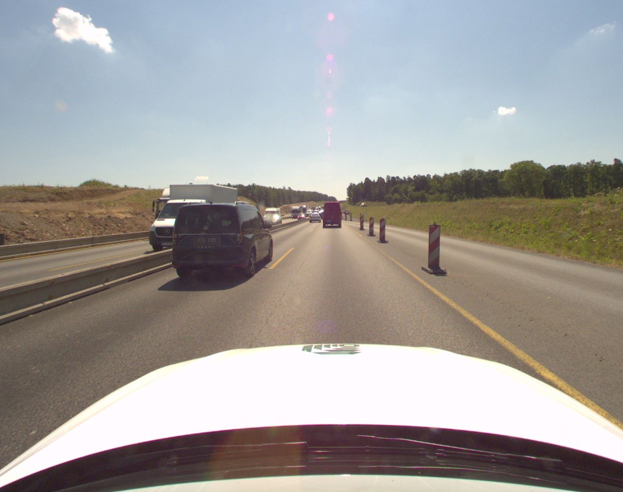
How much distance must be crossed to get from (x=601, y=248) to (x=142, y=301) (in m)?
16.1

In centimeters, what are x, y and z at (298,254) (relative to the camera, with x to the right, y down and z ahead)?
(-45, 27, 1309)

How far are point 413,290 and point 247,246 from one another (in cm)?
375

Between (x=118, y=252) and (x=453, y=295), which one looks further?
(x=118, y=252)

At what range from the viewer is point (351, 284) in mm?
7501

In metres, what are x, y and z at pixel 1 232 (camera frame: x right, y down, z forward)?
(-16.73, -0.77, 19.89)

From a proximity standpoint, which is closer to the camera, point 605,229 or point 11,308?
point 11,308

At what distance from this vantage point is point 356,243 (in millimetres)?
17340

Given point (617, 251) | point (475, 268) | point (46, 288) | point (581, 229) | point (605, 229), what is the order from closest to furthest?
1. point (46, 288)
2. point (475, 268)
3. point (617, 251)
4. point (605, 229)
5. point (581, 229)

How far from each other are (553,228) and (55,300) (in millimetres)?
20903

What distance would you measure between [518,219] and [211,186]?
18986mm

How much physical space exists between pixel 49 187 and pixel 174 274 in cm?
7815

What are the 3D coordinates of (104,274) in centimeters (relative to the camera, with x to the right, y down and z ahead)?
(-431, 56, 765)

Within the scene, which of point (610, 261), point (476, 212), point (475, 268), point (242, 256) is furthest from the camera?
point (476, 212)

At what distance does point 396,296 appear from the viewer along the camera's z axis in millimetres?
6380

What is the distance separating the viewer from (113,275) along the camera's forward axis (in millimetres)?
8000

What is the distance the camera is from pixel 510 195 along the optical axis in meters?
26.0

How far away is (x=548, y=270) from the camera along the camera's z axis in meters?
8.73

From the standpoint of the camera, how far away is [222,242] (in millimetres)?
7199

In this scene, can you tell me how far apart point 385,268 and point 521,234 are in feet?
47.8

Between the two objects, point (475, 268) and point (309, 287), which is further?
point (475, 268)

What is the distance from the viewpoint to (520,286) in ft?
22.7

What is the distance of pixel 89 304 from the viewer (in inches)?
246
